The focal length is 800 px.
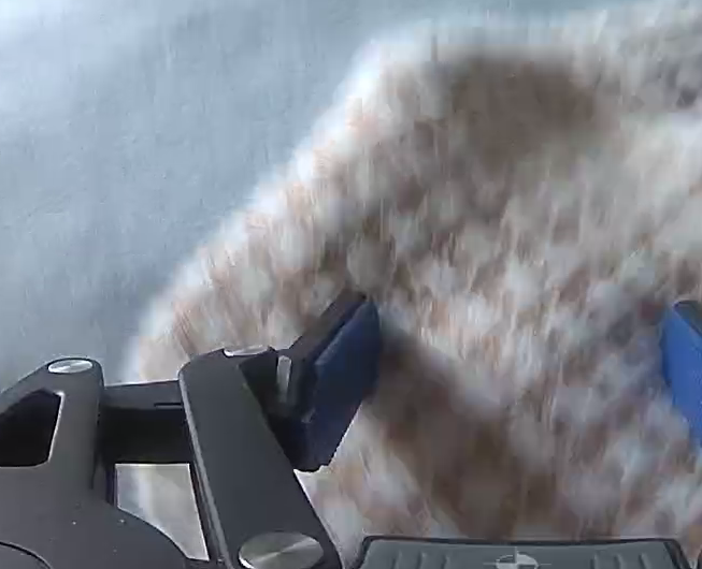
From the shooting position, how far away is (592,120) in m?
0.17

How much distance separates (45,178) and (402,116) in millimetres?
241

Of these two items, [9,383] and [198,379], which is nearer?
[198,379]

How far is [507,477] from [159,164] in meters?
0.25

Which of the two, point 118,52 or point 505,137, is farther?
point 118,52

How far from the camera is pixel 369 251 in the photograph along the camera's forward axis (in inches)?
6.23

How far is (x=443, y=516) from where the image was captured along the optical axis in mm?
139

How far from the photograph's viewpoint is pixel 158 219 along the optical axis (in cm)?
31.8

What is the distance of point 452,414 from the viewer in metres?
0.14

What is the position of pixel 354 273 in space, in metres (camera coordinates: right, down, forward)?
(0.001, -0.002, 0.157)

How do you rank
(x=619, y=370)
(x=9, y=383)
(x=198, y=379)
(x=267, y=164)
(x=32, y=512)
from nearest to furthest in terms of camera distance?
1. (x=32, y=512)
2. (x=198, y=379)
3. (x=619, y=370)
4. (x=9, y=383)
5. (x=267, y=164)

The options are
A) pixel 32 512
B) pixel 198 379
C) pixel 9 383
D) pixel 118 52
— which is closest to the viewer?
pixel 32 512

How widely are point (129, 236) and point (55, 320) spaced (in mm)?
48

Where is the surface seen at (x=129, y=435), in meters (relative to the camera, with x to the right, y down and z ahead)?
(-0.029, 0.020, 0.100)

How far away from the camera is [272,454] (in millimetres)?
88

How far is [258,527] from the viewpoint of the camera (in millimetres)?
76

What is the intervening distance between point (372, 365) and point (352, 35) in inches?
11.53

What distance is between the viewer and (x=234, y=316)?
159 mm

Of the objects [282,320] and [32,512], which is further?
[282,320]

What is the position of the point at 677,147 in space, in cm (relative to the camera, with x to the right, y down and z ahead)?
(7.1, -2.9, 16.2)

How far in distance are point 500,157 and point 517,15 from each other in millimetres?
243

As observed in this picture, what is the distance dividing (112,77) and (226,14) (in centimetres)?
7.9

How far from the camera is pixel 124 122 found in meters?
0.38
